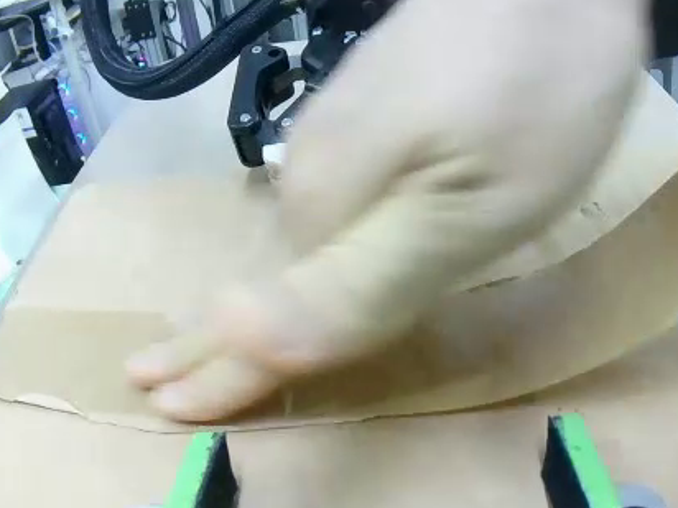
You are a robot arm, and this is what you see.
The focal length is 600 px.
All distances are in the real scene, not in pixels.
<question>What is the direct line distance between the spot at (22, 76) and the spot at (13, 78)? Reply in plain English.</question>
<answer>They're about 54 millimetres apart.</answer>
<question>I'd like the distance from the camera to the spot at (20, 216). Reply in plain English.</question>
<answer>Estimated at 601 millimetres.</answer>
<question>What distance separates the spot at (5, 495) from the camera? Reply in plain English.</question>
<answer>145 millimetres, roughly.</answer>
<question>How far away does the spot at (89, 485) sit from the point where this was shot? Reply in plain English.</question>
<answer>Its depth is about 146 millimetres.</answer>
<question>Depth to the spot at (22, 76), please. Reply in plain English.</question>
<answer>Approximately 3121 millimetres.</answer>
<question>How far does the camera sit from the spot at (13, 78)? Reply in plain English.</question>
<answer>It's 3108 millimetres away.</answer>
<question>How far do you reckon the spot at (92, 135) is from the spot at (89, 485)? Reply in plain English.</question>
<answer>I'd say 2141 millimetres.</answer>
